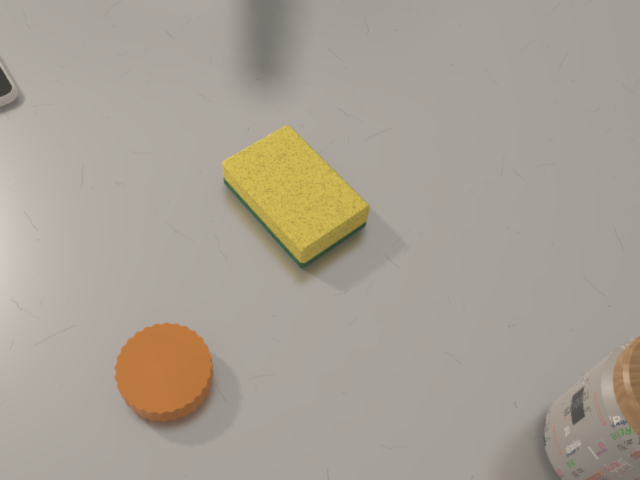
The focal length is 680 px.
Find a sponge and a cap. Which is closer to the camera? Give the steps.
Sponge: at (295, 195), depth ≈ 46.6 cm
Cap: at (164, 372), depth ≈ 40.2 cm
Depths: 40.2 < 46.6
Closer to the camera: cap
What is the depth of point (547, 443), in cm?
40.2
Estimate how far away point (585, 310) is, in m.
0.46
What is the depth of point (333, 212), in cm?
46.1
